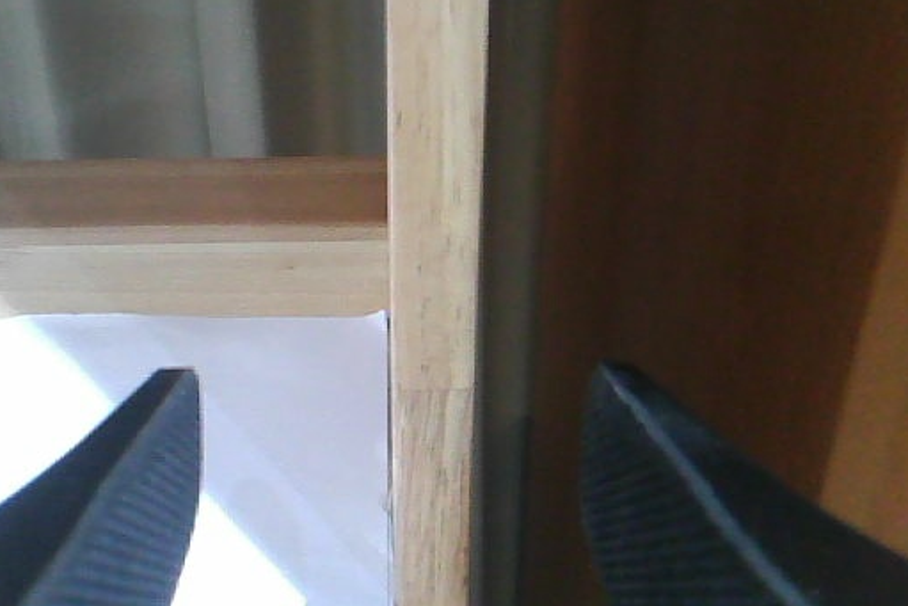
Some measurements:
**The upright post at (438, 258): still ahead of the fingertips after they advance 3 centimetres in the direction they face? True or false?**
False.

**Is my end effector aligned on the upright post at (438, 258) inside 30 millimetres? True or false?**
True.

